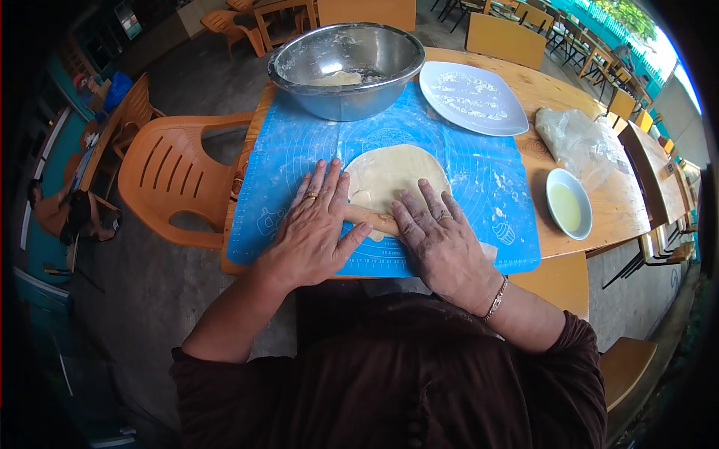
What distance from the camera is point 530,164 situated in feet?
1.126

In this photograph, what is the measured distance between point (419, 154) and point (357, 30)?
31.6 cm

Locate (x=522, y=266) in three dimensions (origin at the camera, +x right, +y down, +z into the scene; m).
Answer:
(0.244, 0.071, 0.288)

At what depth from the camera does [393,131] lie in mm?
373

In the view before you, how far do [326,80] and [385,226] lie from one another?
0.292m

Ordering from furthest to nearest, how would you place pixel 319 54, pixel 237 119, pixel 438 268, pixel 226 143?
pixel 226 143 → pixel 237 119 → pixel 319 54 → pixel 438 268

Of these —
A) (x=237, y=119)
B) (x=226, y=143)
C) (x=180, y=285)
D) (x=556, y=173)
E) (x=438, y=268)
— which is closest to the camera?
(x=438, y=268)

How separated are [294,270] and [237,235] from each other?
0.481 ft

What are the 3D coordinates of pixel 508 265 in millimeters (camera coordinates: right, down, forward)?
(214, 68, 289)

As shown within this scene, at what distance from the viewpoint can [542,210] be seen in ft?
1.026

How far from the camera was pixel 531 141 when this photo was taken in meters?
0.361

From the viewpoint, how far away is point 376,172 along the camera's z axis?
343mm

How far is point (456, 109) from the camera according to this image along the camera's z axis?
382mm

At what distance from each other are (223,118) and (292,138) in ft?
2.117

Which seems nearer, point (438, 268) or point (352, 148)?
point (438, 268)

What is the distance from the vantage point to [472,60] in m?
0.466

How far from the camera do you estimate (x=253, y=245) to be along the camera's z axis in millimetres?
313

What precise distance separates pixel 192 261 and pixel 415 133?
1231 millimetres

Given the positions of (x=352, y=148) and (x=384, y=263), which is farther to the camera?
(x=352, y=148)

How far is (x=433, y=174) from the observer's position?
0.337 metres

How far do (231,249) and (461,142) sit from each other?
1.371ft

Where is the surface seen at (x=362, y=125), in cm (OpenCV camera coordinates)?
(-0.1, -16.5, 37.9)

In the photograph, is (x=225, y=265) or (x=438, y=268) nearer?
(x=438, y=268)
